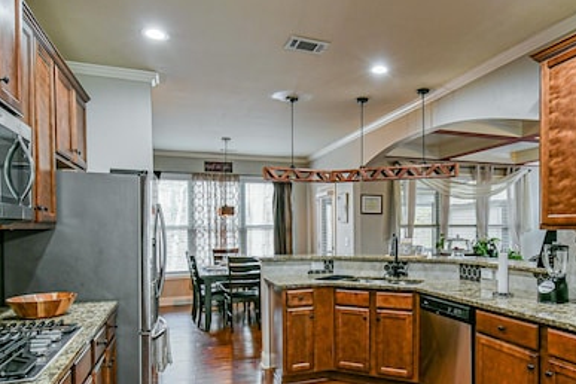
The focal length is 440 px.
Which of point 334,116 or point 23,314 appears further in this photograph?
point 334,116

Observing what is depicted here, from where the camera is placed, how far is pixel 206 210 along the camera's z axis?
8.43 m

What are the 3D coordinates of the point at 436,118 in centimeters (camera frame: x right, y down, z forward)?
(159, -77, 459)

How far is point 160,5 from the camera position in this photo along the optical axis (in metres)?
3.08

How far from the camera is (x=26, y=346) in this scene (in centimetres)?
180

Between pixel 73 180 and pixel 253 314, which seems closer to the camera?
pixel 73 180

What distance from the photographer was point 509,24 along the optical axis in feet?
9.95

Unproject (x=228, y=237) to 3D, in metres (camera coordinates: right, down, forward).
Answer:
(-1.08, 0.88, 8.46)

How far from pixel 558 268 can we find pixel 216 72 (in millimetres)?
3294

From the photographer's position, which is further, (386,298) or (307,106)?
(307,106)

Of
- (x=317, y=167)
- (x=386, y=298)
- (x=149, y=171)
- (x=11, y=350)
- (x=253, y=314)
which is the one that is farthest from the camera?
(x=317, y=167)

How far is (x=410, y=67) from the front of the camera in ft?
12.9

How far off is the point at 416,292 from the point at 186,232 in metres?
5.83

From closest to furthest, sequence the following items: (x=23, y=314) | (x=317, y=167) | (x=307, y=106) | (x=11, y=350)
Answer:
(x=11, y=350) < (x=23, y=314) < (x=307, y=106) < (x=317, y=167)

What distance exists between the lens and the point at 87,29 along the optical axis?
346 centimetres

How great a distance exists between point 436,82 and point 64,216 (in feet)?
11.0

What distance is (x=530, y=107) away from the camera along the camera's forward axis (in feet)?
10.6

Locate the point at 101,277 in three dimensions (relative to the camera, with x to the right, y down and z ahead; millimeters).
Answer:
(-1157, 555, 2919)

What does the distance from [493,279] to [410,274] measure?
0.90 metres

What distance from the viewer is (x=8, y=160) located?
1.80m

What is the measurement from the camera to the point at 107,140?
4.20 meters

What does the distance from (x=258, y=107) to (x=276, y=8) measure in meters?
2.46

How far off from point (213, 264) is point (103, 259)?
528 cm
